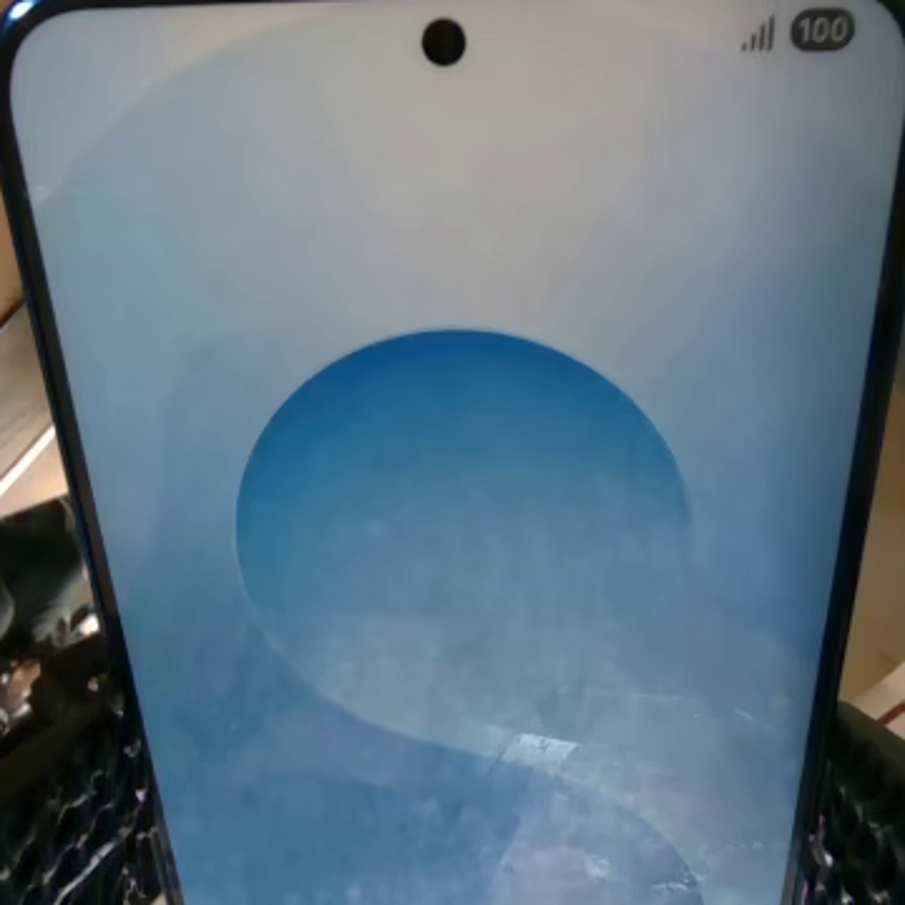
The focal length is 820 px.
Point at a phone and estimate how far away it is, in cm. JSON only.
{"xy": [463, 250], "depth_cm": 7.2}
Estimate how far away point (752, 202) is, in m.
0.070
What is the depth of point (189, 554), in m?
0.082
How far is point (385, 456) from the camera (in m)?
0.078
